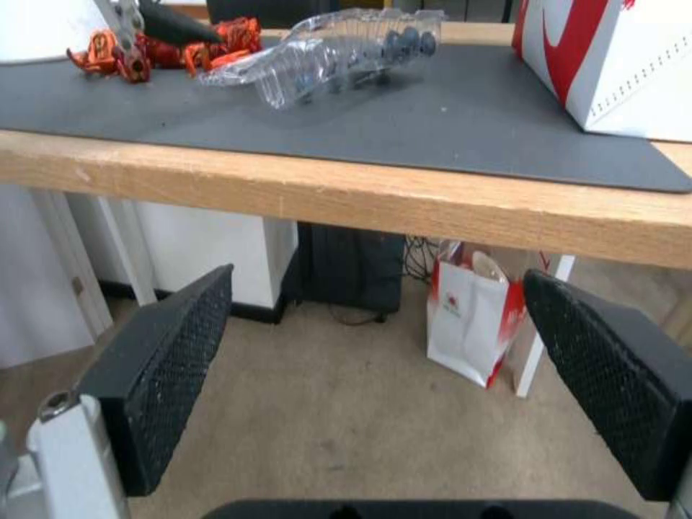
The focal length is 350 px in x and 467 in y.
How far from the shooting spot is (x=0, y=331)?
1128 mm

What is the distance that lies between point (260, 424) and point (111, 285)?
0.732 meters

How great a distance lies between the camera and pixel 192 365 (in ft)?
0.292

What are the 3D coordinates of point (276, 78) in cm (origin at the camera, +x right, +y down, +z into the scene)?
(-6.5, -12.6, 31.7)

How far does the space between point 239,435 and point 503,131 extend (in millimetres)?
979

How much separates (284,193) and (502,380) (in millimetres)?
1064

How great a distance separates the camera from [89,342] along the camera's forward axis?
1.237 metres

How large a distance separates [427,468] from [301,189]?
89.6 cm

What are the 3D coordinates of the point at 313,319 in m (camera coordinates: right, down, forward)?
(-0.128, 0.155, 1.283)

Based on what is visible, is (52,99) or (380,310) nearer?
(52,99)

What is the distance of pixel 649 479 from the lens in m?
0.074

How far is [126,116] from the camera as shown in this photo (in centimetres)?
31.4

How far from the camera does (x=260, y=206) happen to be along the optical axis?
0.241 metres

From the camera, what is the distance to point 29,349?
1.189 m

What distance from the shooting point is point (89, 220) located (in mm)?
1165

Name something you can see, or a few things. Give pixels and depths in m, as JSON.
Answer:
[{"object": "container", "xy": [339, 50], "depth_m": 0.340}, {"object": "small bag", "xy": [472, 325], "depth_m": 1.026}]

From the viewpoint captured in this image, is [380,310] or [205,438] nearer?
[205,438]

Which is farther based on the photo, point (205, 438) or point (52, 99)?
point (205, 438)
